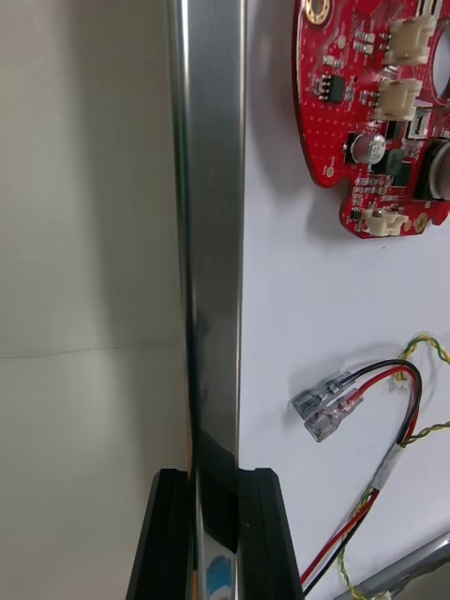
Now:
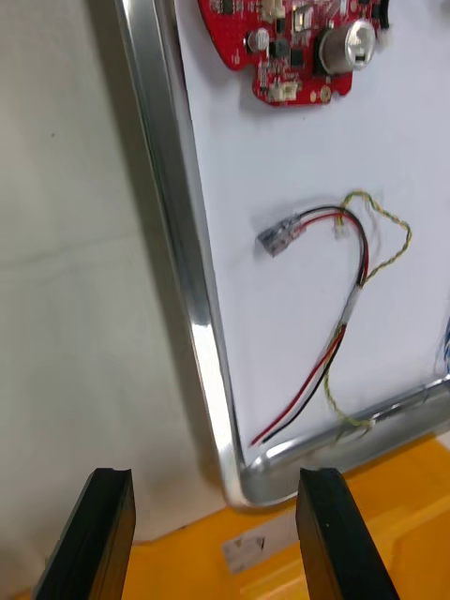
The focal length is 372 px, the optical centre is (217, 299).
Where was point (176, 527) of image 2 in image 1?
out of view
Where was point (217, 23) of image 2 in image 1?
moved
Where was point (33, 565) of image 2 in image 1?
out of view
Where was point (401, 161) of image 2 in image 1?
out of view
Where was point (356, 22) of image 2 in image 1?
out of view
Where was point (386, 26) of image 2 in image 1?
out of view
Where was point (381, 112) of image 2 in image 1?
out of view
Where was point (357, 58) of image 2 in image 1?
out of view
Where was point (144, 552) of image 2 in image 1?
out of view
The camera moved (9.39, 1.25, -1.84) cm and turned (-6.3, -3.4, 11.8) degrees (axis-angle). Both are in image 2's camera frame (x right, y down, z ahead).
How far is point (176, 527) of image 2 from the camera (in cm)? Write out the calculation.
Same point in image 1: out of view, so can't triangulate
Estimated depth ≈ 26.1 cm
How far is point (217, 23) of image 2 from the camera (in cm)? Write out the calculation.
Same point in image 1: it moved, so can't triangulate
Estimated depth ≈ 13.1 cm
